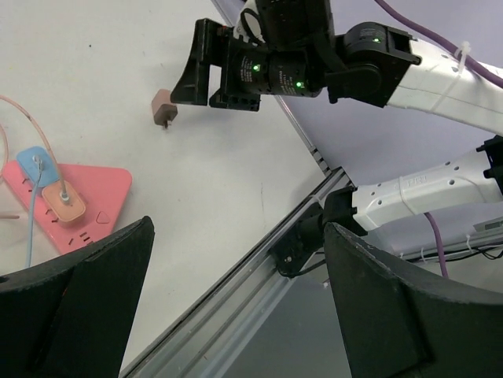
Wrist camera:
Which way must you shift to be aligned with the brown plug: left or right?
In the photo, the brown plug is found to the left of the gripper.
Determine whether the pink power strip is positioned to the right of the gripper in the frame. Answer yes or no.
No.
Ignoring left-right and up-down, how far ahead of the fingers along the approach axis is the brown plug? A rough figure will do.
Counting only the direction the gripper points, the brown plug is ahead of the jaw tips by 327mm.
